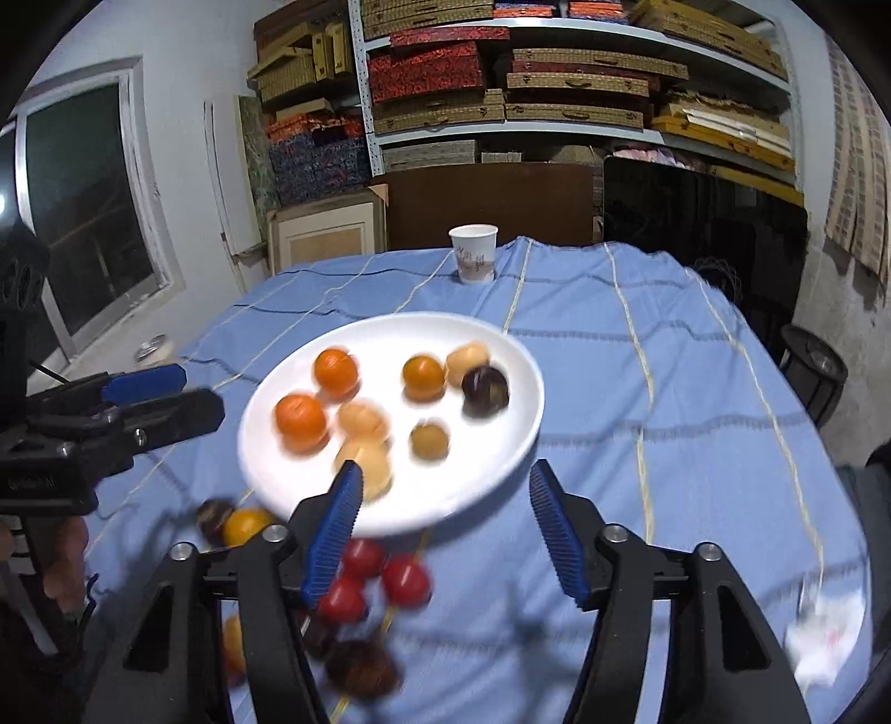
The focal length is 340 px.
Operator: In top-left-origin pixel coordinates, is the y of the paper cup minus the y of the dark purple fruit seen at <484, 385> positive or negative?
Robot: negative
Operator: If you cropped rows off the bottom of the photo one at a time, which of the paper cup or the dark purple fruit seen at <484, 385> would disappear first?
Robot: the dark purple fruit
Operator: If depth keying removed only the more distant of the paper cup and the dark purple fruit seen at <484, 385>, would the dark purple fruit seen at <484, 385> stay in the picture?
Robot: yes
